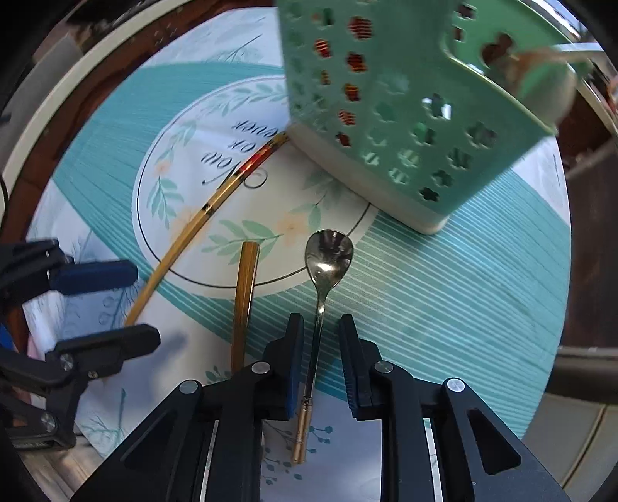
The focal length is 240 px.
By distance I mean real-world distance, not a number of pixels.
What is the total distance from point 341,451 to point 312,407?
31mm

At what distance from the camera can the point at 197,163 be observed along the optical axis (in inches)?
4.78

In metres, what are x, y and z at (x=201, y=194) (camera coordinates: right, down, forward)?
(-0.063, -0.040, 0.117)

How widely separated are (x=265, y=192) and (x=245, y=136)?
4.4 cm

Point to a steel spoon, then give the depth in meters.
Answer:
(328, 259), 0.113 meters

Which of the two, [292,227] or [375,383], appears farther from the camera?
[292,227]

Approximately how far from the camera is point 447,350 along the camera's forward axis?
0.102 m

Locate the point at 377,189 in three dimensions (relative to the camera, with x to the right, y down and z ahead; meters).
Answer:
(0.031, -0.038, 0.112)

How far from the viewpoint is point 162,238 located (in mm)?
113

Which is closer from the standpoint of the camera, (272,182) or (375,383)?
(375,383)

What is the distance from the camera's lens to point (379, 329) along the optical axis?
0.106 metres

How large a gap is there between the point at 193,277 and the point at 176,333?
0.100ft

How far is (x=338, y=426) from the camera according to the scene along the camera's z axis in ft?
0.316

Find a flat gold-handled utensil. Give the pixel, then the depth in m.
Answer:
(245, 294), 0.109 m

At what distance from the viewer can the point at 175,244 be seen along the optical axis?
11.2 centimetres

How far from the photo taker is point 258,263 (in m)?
0.112

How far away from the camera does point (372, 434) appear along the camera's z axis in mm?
95

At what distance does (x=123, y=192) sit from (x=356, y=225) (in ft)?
0.511
